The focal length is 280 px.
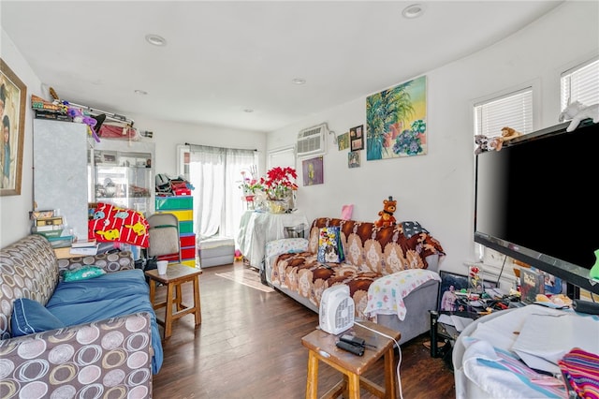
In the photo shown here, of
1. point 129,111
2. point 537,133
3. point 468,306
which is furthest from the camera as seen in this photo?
point 129,111

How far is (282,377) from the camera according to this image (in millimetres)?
1861

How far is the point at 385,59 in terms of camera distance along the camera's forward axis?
2.34 metres

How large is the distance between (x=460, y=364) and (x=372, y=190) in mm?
2498

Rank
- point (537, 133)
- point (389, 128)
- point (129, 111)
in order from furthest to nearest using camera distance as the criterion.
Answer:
1. point (129, 111)
2. point (389, 128)
3. point (537, 133)

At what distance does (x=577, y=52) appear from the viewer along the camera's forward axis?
5.25 feet

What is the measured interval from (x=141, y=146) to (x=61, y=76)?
1213 millimetres

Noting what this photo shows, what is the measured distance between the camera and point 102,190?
11.9 feet

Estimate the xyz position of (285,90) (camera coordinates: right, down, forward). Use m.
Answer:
(-0.15, -1.22, 3.09)

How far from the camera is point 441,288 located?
2.45 meters

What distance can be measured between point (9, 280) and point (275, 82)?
98.7 inches

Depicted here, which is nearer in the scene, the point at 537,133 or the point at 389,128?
the point at 537,133

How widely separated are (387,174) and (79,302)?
2.94 meters

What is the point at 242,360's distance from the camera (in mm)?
2055

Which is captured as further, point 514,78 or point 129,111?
point 129,111

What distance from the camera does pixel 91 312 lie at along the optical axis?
71.9 inches

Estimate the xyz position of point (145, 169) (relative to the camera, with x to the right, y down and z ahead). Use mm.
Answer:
(-2149, -412, 3854)

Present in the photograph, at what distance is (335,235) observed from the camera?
3.20 m

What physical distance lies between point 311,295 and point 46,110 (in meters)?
3.03

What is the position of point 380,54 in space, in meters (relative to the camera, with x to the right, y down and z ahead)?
(0.66, -1.18, 2.26)

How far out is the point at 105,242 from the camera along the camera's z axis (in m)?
3.00

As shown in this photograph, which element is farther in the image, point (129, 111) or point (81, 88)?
point (129, 111)

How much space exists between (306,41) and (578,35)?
1.65 metres
